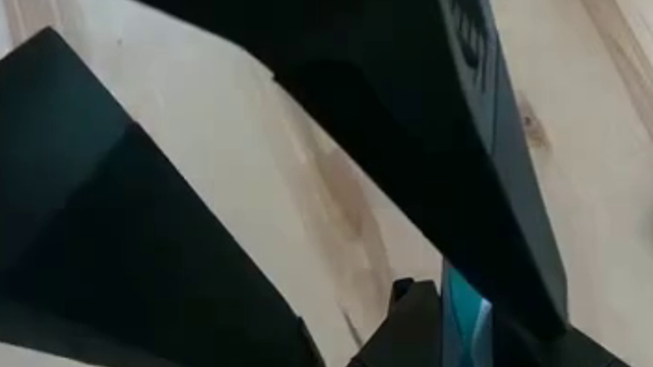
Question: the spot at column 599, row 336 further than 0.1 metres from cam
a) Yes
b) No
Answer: a) Yes

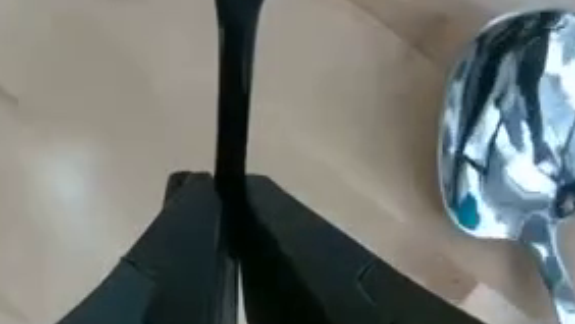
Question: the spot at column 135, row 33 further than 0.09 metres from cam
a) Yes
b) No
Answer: a) Yes

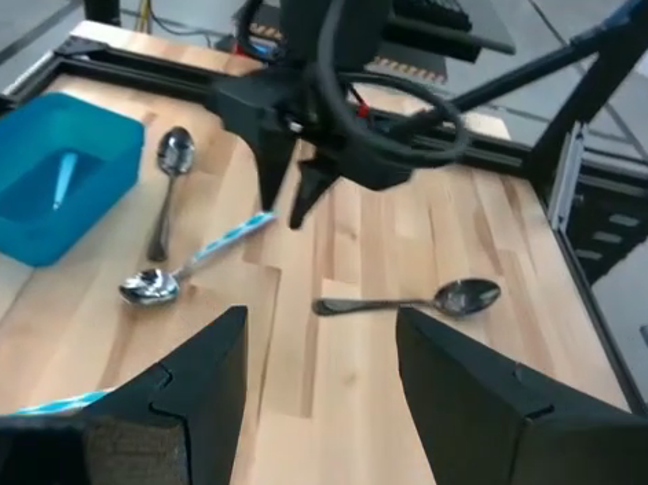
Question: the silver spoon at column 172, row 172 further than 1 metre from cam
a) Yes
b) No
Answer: b) No

